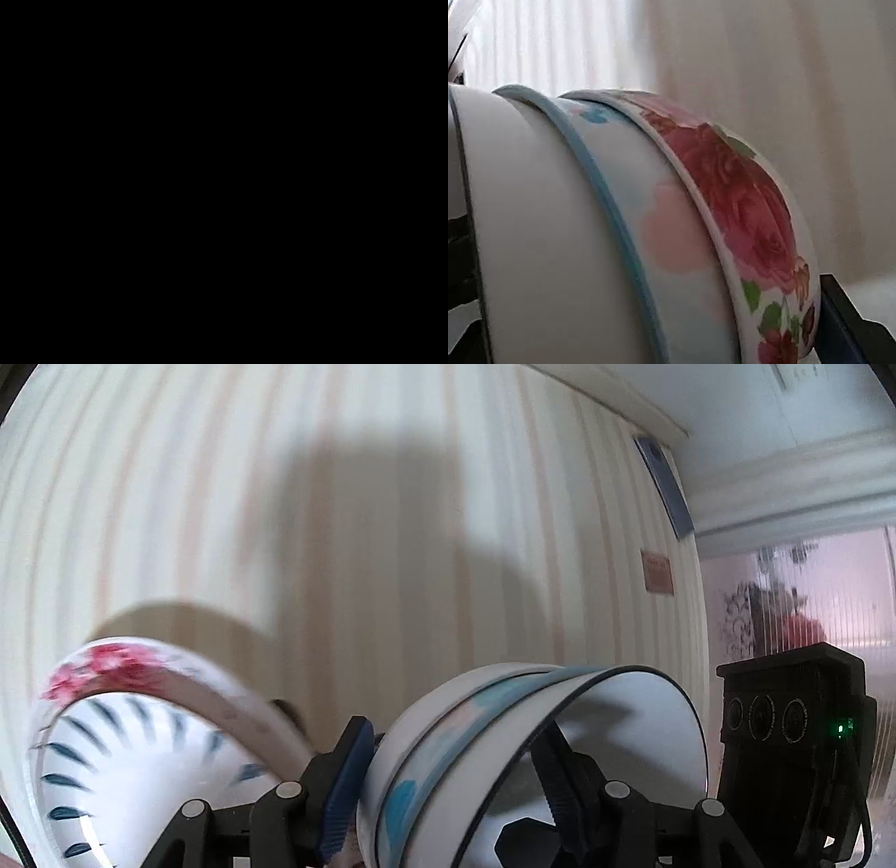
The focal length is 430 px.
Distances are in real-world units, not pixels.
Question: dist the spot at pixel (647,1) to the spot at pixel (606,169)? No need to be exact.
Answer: 210 mm

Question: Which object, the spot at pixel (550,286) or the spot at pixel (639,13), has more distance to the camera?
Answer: the spot at pixel (639,13)

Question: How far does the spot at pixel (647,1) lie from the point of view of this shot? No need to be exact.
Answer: 255 mm

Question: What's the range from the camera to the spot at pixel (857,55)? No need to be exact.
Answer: 157 mm

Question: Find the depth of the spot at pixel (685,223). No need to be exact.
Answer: 80 mm

